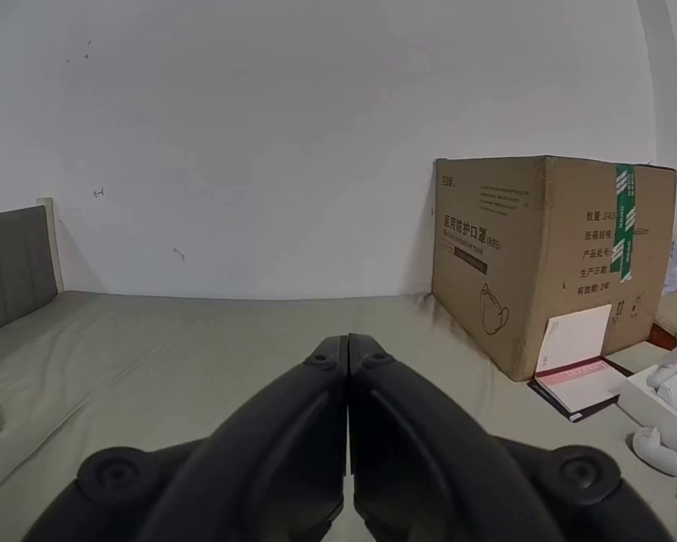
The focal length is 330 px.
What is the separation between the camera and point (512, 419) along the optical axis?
0.549 metres

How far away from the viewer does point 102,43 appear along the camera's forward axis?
0.834 metres

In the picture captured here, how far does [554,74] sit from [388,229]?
999 millimetres

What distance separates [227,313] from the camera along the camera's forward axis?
1042mm

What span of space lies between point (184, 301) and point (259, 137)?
0.638 m

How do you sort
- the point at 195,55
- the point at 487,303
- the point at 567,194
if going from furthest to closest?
the point at 195,55, the point at 487,303, the point at 567,194

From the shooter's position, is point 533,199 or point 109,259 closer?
point 533,199

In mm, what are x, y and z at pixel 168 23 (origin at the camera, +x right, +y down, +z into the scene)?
(-632, -854, 850)

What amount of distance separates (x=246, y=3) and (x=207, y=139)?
20.35 inches

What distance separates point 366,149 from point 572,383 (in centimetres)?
92.4

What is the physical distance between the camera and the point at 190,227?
3.559 feet

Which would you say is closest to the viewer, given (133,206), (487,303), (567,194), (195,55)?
(567,194)

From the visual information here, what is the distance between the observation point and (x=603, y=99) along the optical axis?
3.525ft

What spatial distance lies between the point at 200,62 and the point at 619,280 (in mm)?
1418

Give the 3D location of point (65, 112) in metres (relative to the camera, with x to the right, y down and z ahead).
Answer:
(-1.086, -0.550, 0.898)

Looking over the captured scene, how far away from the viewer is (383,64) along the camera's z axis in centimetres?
97.7

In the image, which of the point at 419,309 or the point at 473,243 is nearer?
the point at 473,243

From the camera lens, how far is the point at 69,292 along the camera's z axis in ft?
3.517

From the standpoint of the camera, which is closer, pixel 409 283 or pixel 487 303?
pixel 487 303

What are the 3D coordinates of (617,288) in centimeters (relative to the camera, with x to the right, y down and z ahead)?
(66.9, 8.1, 62.1)

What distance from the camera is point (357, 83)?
3.251 feet

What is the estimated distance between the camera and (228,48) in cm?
91.0

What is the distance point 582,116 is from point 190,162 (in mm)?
1634
